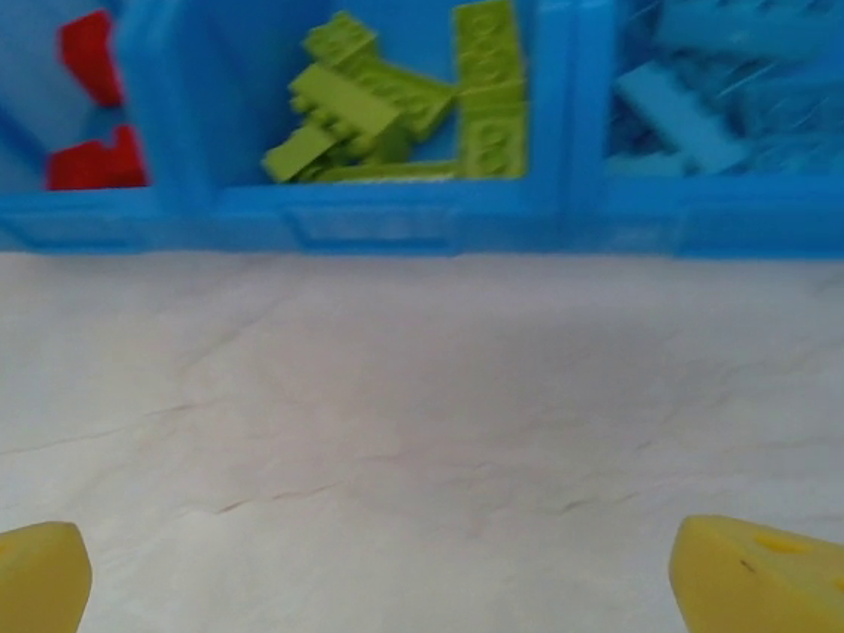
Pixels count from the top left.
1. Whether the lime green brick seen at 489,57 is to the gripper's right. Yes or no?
yes
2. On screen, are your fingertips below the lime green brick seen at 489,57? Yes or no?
Yes.
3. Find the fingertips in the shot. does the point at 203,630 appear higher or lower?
Lower.
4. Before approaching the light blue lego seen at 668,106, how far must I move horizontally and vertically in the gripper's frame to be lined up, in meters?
Right 0.124 meters and up 0.048 meters.
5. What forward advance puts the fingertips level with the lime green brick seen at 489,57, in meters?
Approximately 0.253 meters.
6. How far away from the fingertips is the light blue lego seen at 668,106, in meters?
approx 0.235 meters
